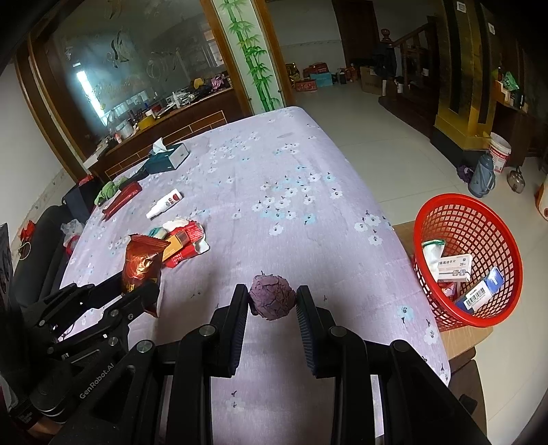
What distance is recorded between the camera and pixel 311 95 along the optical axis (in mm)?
3031

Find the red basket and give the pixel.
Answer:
[507, 246]

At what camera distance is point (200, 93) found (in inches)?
36.00

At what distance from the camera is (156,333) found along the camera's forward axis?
261 mm

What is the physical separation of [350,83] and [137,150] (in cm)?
419.2

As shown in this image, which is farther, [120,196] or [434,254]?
[120,196]

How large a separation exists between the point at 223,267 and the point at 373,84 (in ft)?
12.296

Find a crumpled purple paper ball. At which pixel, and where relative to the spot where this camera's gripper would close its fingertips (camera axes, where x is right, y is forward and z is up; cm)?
(272, 297), offset (0.0, -1.8, 0.3)

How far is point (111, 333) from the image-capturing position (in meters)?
0.095

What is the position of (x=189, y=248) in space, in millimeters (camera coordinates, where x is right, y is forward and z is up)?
(-131, 323, -19)

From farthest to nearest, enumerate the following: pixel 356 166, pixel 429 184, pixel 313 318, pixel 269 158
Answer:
1. pixel 356 166
2. pixel 429 184
3. pixel 269 158
4. pixel 313 318

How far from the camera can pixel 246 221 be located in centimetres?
35.5

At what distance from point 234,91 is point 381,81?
2.832 metres

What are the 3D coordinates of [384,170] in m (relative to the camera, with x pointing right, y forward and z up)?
(0.908, 1.443, 0.520)

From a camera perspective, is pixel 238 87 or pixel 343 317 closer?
pixel 343 317

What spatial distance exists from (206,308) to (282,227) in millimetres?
167

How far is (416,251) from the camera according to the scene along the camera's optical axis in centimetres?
20.7

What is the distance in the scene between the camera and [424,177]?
128.9cm

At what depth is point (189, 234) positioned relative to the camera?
34.1 centimetres
